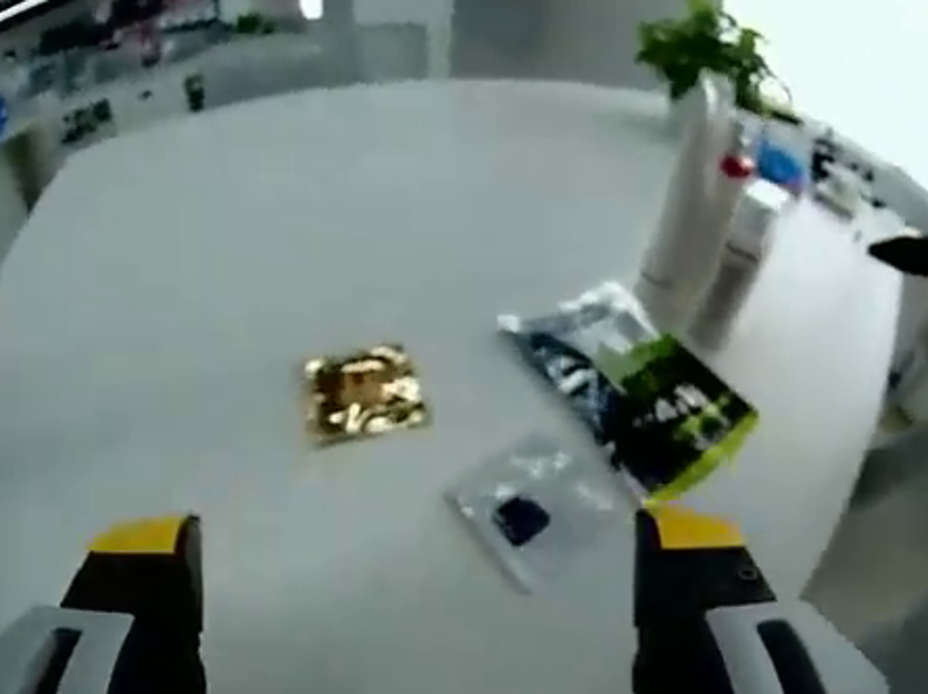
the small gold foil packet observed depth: 25.0cm
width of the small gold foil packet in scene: 6.3cm
